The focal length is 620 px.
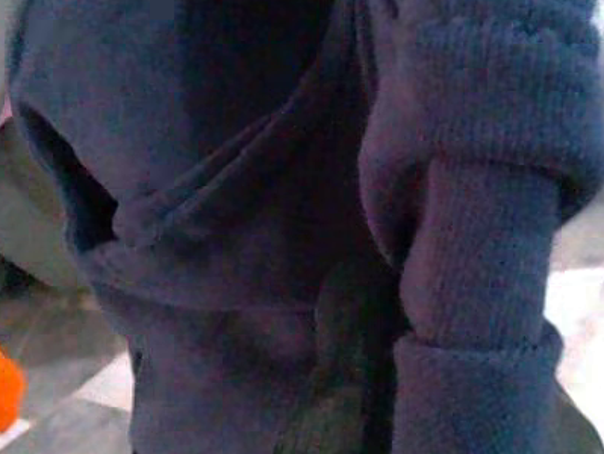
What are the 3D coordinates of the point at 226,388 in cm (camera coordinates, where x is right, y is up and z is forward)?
(-1.4, -3.1, 11.9)

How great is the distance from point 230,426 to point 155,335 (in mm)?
25

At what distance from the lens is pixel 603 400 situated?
2.602 feet

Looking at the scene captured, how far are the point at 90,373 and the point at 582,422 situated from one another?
3.478ft

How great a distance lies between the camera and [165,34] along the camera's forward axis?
0.390 feet

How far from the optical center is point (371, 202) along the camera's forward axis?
2.49 inches

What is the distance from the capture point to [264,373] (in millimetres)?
114

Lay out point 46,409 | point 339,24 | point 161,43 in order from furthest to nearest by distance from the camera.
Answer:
1. point 46,409
2. point 161,43
3. point 339,24

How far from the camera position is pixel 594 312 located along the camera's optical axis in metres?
0.883

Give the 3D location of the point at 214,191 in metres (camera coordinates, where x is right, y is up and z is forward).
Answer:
(-0.015, 0.006, 0.108)

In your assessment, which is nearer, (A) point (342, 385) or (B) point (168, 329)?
(A) point (342, 385)

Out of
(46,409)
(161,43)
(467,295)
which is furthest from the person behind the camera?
(46,409)

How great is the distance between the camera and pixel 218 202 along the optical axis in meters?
0.108

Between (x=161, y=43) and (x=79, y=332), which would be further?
(x=79, y=332)

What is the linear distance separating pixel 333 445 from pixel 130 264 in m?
0.074

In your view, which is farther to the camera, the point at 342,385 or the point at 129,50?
the point at 129,50

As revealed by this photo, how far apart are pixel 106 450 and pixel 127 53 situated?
92.1 centimetres

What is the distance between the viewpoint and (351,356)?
66mm

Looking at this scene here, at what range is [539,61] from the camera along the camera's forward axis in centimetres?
5.2

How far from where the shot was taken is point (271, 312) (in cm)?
11.2

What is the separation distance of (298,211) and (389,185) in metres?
0.047

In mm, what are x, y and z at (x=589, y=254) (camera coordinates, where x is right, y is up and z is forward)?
(469, -45, 953)

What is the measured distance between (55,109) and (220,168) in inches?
1.75
